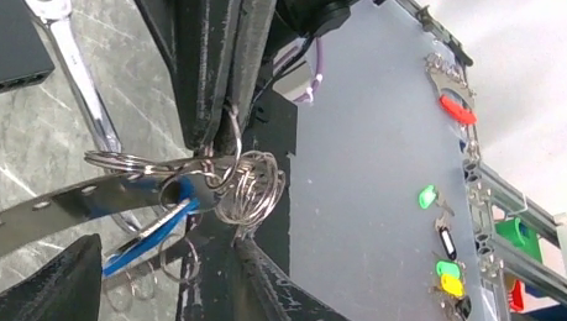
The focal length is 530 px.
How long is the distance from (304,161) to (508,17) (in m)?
0.863

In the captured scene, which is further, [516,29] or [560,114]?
[560,114]

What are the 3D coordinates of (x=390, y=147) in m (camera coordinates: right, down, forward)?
(0.137, -0.016, 0.742)

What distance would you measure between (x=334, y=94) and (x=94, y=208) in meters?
0.565

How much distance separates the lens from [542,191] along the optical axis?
1.952 meters

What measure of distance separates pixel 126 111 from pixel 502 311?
2.065 ft

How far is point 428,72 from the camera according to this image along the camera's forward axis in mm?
927

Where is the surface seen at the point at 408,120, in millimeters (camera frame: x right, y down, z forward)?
(173, -56, 812)

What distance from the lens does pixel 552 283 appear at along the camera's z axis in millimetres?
952

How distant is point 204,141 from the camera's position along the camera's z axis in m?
0.135

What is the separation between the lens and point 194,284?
42.5 cm

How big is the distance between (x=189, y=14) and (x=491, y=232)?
2.630ft

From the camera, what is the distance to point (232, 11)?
130 mm

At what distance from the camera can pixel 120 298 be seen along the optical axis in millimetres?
370

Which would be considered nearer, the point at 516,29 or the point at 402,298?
the point at 402,298

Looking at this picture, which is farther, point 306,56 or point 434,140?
point 434,140

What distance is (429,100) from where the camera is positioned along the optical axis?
89.2 centimetres
